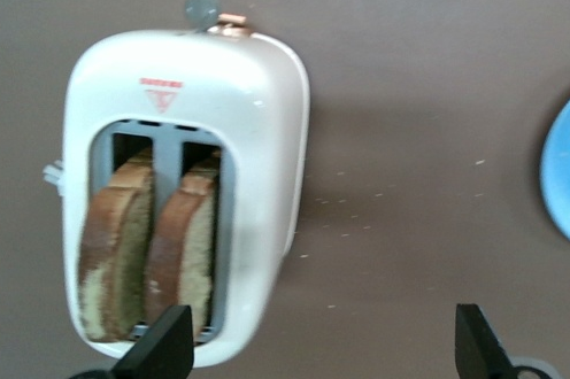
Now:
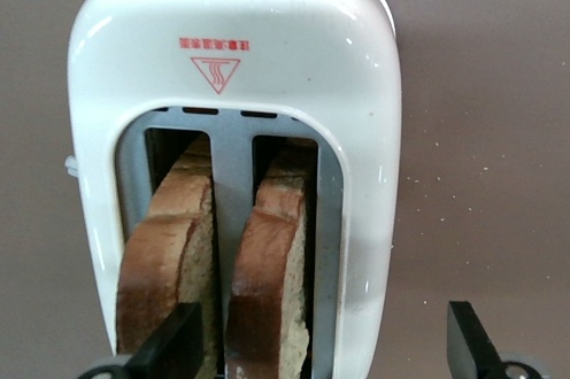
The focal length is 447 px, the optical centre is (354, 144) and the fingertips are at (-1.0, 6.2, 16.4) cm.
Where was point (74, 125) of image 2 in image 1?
[65, 129]
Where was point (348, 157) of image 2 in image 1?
[239, 158]
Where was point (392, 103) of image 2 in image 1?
[272, 126]
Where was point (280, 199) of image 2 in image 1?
[195, 183]
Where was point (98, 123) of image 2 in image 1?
[82, 127]
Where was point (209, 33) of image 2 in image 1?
[158, 76]
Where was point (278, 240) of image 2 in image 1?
[188, 204]
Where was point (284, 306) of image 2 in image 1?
[188, 247]
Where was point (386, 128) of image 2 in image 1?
[266, 141]
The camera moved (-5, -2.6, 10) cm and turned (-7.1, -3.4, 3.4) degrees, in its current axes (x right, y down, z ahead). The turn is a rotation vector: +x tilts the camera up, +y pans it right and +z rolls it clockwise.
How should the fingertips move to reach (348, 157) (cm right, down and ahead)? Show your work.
In image 1: (239, 158)
Lens distortion: small
Corrected for the turn = (239, 158) rotated by (7.1, 3.4, -3.4) degrees = (266, 109)
Disparity in x = 266 − 348 = -82 px
Pixels from centre = 266 − 354 = -88 px
Depth = (focal length × move right − pixels from centre × move ahead) / disparity = (447 × (-5) − (-88) × 10) / (-82) = (-2235 − (-880)) / (-82) = -1355 / (-82) = 16.5 cm
Right of the camera = (x − centre x) × depth / focal length = (348 − 354) × 16.5 / 447 = -0.2 cm
Down from the camera = (y − centre y) × depth / focal length = (157 − 144) × 16.5 / 447 = 0.5 cm
From the fingertips = (right, down, depth) − fingertips = (-0.2, 0.5, 16.5) − (-1.0, 6.2, 16.4) = (0.8, -5.7, 0.1) cm
Between the fingers? no
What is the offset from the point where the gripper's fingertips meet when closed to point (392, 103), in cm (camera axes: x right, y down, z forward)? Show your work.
In image 1: (272, 126)
Lens distortion: small
Corrected for the turn = (272, 126) rotated by (7.1, 3.4, -3.4) degrees = (296, 75)
Disparity in x = 296 − 392 = -96 px
Pixels from centre = 296 − 354 = -58 px
Depth = (focal length × move right − pixels from centre × move ahead) / disparity = (447 × (-5) − (-58) × 10) / (-96) = (-2235 − (-580)) / (-96) = -1655 / (-96) = 17.2 cm
Right of the camera = (x − centre x) × depth / focal length = (392 − 354) × 17.2 / 447 = 1.5 cm
Down from the camera = (y − centre y) × depth / focal length = (103 − 144) × 17.2 / 447 = -1.6 cm
From the fingertips = (right, down, depth) − fingertips = (1.5, -1.6, 17.2) − (-1.0, 6.2, 16.4) = (2.5, -7.8, 0.8) cm
Between the fingers? no
